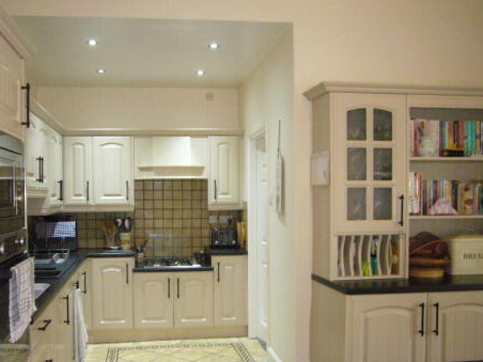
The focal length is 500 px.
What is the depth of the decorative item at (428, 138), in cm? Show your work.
Endpoints: (430, 121), (427, 157)
Actual span: about 24.2 cm
Apparent span = sqrt((430 - 427)^2 + (157 - 121)^2) = 36 px
Depth = focal length * actual span / apparent span = 500 * 24.2 / 36 = 336.1 cm
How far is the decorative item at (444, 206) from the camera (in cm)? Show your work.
Endpoints: (428, 213), (457, 212)
Actual span: about 19.6 cm
Apparent span = sqrt((457 - 428)^2 + (213 - 212)^2) = 29 px
Depth = focal length * actual span / apparent span = 500 * 19.6 / 29 = 337.9 cm
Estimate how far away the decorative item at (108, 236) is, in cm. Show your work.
Endpoints: (106, 220), (114, 249)
Actual span: about 31.8 cm
Apparent span = sqrt((114 - 106)^2 + (249 - 220)^2) = 30 px
Depth = focal length * actual span / apparent span = 500 * 31.8 / 30 = 530.0 cm
